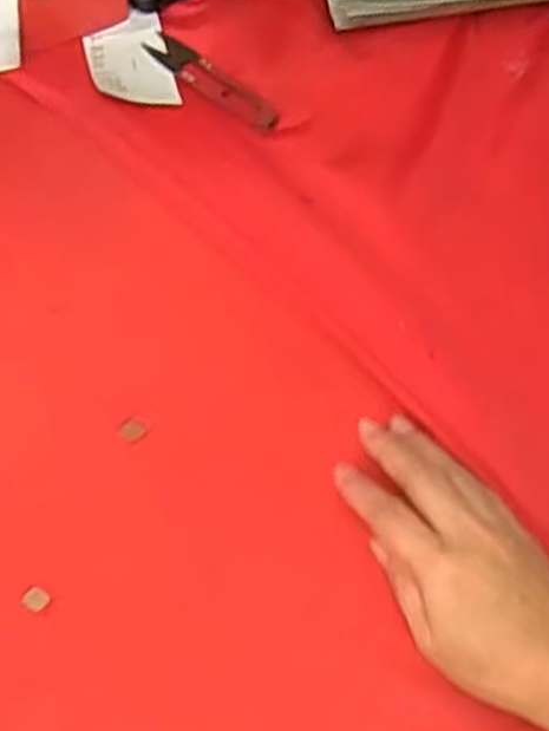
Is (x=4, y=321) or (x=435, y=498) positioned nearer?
(x=435, y=498)

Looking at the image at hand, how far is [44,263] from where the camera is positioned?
0.520 metres

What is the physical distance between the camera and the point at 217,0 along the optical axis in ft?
2.019

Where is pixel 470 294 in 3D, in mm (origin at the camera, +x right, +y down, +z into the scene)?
(109, -38, 520)

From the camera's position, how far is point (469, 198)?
0.557 m

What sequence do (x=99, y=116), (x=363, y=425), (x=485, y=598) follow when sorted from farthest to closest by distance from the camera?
(x=99, y=116), (x=363, y=425), (x=485, y=598)

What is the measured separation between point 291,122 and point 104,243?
14.1cm

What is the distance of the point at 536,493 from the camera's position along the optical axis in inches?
18.28

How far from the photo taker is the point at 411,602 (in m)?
0.408

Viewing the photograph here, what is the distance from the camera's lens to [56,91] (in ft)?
1.857

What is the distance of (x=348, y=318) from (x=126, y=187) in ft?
0.506

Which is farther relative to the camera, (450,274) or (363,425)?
(450,274)

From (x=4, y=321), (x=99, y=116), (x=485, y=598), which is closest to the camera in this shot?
(x=485, y=598)

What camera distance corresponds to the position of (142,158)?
543 millimetres

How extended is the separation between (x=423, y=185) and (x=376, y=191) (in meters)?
0.030

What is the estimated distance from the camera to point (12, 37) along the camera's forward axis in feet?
1.826

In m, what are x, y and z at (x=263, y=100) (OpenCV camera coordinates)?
(-0.008, -0.161, 0.577)

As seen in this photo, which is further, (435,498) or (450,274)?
(450,274)

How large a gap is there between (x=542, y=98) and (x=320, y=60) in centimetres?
14.2

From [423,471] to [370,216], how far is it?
0.582 ft

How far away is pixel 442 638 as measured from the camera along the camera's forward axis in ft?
1.282

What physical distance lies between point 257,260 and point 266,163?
70mm

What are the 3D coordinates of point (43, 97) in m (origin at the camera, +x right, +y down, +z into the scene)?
(-0.143, -0.163, 0.564)
